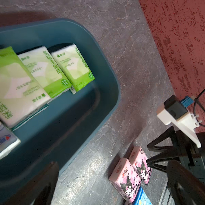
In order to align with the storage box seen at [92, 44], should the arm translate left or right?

left

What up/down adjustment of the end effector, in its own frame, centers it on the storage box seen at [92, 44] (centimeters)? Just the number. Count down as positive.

-8.0

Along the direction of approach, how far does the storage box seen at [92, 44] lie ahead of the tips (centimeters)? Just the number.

17.9

